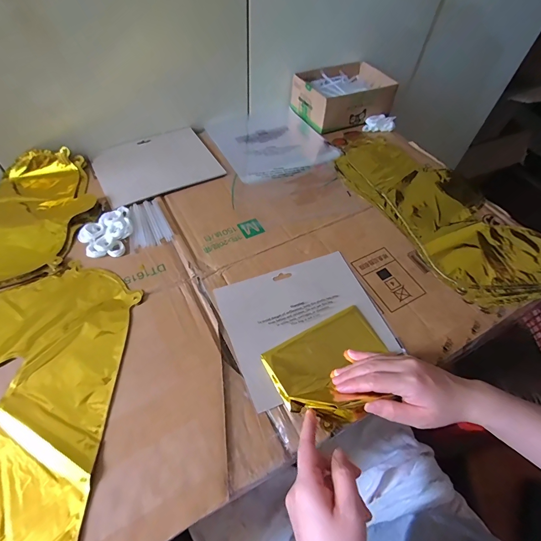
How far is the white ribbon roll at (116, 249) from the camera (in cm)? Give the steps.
Opposite edges: (107, 250), (125, 250)
True size: about 2.6 cm
Apparent size = 125 - 107 = 18 px
Focal length: about 320 px
Distance from the camera = focal length * true size / apparent size = 320 * 2.6 / 18 = 46.2 cm
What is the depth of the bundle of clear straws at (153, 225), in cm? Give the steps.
Opposite edges: (145, 200), (154, 245)
True size: about 6.8 cm
Apparent size = sqrt((154 - 145)^2 + (245 - 200)^2) = 46 px
Distance from the camera = focal length * true size / apparent size = 320 * 6.8 / 46 = 47.3 cm
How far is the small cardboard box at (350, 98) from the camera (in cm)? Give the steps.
Opposite edges: (290, 106), (398, 84)
True size: about 23.5 cm
Apparent size = sqrt((398 - 290)^2 + (106 - 84)^2) = 110 px
Distance from the camera = focal length * true size / apparent size = 320 * 23.5 / 110 = 68.4 cm
